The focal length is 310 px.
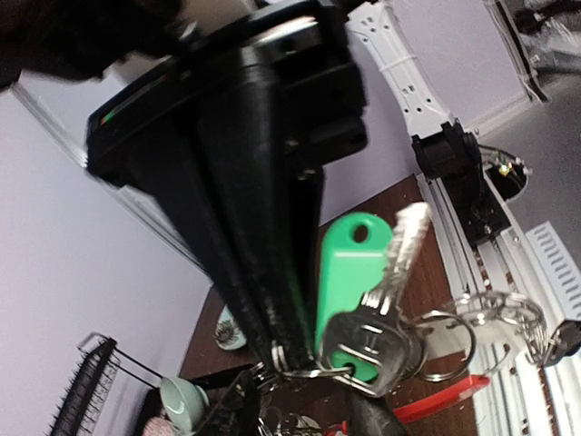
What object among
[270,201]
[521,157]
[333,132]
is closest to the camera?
[270,201]

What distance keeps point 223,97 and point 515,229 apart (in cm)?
42.3

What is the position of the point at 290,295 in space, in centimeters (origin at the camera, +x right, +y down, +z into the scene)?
(-0.2, 1.7, 7.5)

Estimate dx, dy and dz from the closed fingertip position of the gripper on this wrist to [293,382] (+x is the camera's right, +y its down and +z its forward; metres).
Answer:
(-0.003, -0.009, -0.016)

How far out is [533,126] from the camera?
42.7 cm

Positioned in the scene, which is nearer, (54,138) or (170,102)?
(170,102)

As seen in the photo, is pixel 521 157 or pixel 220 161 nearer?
pixel 220 161

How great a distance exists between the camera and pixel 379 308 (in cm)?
7.9

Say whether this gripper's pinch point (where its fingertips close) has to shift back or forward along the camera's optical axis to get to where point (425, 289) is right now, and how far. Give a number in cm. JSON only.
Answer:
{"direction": "forward", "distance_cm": 31.1}

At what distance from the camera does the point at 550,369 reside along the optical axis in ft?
0.70

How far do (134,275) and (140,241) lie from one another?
4.42 inches

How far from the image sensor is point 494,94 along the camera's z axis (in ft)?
1.67

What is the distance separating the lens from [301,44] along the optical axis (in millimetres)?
82

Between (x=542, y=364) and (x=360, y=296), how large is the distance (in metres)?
0.30

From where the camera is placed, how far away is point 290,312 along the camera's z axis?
2.95 inches

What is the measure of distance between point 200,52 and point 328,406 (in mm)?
429

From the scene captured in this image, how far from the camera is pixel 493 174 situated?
438 millimetres

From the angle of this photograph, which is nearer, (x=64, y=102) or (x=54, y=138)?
(x=64, y=102)

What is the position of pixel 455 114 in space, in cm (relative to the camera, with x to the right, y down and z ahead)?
(32.8, -23.6, 55.8)

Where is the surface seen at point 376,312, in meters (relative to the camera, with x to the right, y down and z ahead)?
(0.021, 0.023, 0.078)

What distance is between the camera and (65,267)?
23.67 inches

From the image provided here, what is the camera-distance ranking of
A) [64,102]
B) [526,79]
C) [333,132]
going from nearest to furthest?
[333,132]
[526,79]
[64,102]

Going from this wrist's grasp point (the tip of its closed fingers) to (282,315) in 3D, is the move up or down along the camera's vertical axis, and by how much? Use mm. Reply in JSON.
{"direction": "up", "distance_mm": 30}

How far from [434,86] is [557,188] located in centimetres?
32.0

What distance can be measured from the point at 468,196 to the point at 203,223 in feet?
1.45

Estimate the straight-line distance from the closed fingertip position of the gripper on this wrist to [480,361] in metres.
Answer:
0.29

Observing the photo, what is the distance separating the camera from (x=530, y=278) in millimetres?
293
